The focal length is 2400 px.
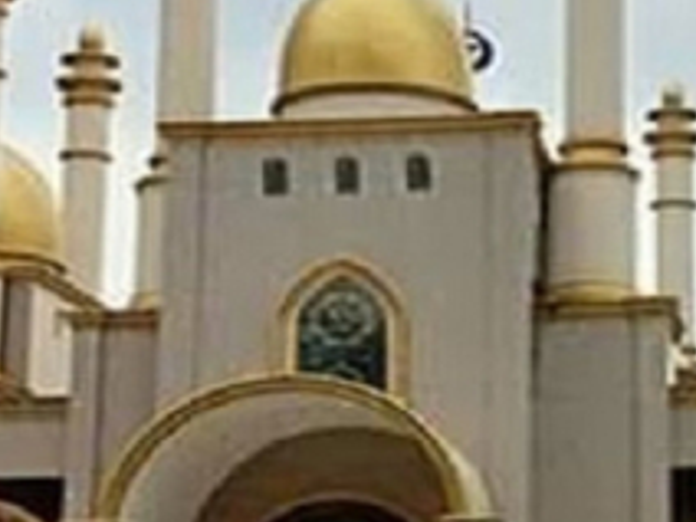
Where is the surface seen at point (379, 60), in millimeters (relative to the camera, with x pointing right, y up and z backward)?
(277, 1765, -21314)

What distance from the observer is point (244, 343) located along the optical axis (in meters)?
20.2

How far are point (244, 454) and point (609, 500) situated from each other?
3.03 m

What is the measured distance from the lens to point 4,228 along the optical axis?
978 inches

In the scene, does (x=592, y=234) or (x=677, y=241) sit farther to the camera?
(x=677, y=241)

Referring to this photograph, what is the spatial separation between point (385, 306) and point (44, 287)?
5.49 metres

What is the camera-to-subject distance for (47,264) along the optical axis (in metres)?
24.9

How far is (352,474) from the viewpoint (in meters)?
20.2

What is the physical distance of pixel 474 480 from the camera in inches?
725

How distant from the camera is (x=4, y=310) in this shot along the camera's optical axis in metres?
23.8

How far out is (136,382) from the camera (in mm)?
20730

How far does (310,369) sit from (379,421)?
4.12 feet

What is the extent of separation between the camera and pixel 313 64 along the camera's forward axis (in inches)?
846

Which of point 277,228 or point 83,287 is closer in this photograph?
point 277,228

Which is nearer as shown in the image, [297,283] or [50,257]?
[297,283]

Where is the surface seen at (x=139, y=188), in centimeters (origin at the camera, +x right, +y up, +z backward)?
(-208, 72, -2414)

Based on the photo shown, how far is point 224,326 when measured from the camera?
66.4 ft

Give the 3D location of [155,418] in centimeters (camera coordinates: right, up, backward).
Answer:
(-157, -129, -1970)

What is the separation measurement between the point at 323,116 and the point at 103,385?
3051 millimetres

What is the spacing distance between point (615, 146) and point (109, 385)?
484 centimetres

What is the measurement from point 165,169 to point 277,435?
2.80m
